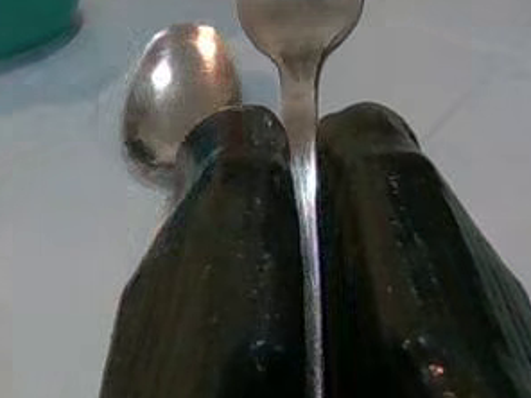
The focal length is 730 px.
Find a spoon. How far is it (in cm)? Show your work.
Pixel: (164, 90)
Edge pixels: (124, 148), (223, 39)
Span in pixels = sqrt((223 - 124)**2 + (148 - 39)**2) = 147 px
Real span ~ 4.7 cm
Distance from the camera = focal length * real span / span in pixels = 730 * 4.7 / 147 = 23.3 cm
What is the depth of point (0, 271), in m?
0.190
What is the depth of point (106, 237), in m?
0.192
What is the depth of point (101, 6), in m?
0.331
